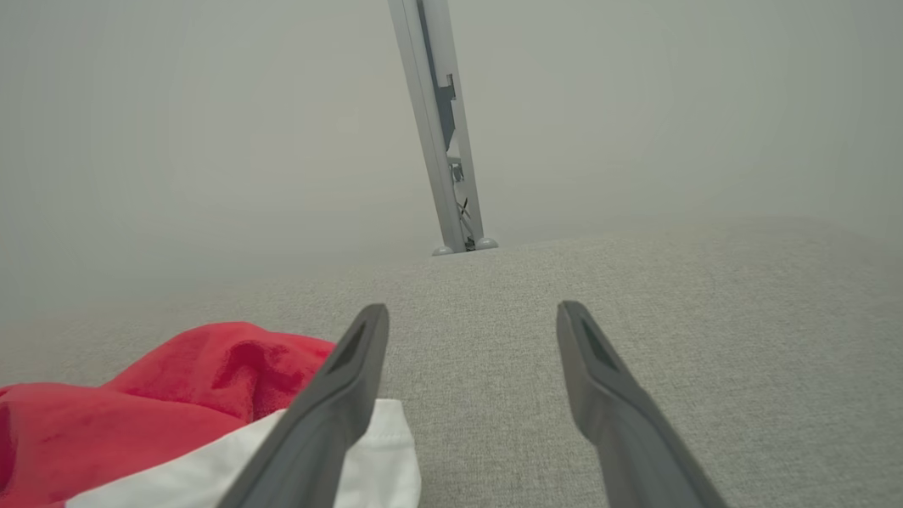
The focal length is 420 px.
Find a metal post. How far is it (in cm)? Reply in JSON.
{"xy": [434, 109], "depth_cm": 61.8}
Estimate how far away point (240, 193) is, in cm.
67.4
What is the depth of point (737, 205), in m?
0.68
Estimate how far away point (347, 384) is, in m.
0.08
